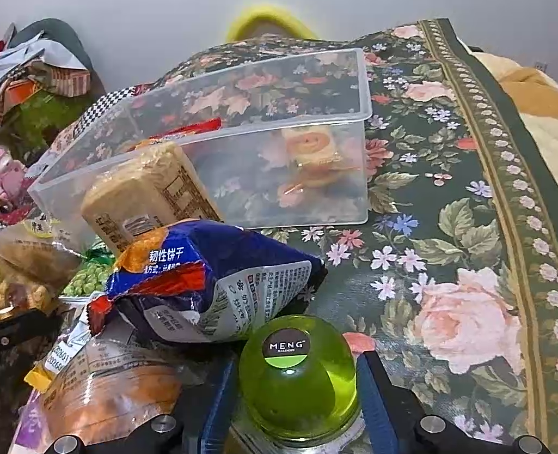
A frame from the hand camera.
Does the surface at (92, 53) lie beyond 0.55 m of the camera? yep
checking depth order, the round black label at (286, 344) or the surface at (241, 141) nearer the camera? round black label at (286, 344)
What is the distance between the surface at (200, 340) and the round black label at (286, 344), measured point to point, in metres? 0.03
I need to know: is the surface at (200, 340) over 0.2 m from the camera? nope
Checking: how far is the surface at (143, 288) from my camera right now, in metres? 0.10
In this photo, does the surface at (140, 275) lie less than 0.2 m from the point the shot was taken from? yep
